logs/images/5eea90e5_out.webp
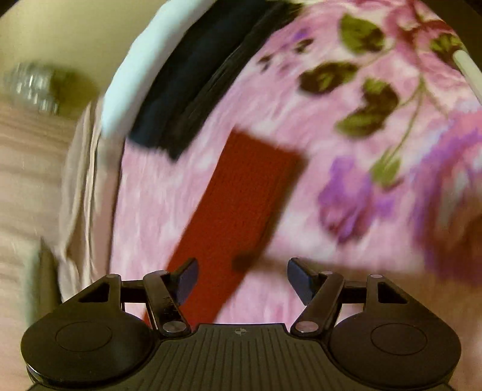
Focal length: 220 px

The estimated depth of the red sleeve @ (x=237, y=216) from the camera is 19.6cm.
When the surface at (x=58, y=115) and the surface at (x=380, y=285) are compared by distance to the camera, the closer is the surface at (x=380, y=285).
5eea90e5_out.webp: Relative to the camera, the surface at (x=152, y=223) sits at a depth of 32.5cm.
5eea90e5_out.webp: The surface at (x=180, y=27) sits 19.4cm from the camera.
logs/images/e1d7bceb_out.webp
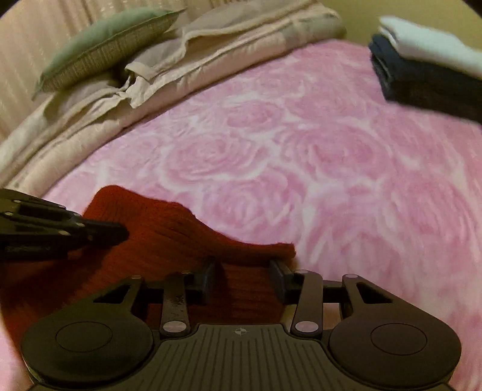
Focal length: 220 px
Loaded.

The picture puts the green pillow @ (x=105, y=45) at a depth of 34.3cm.
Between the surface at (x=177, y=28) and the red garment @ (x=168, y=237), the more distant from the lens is the surface at (x=177, y=28).
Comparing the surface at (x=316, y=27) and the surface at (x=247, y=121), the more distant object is the surface at (x=316, y=27).
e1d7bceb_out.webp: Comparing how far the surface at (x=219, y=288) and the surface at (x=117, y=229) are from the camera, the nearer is the surface at (x=219, y=288).
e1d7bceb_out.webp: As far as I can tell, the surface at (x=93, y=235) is 15.1cm from the camera.
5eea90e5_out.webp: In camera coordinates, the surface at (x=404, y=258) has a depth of 9.8cm.
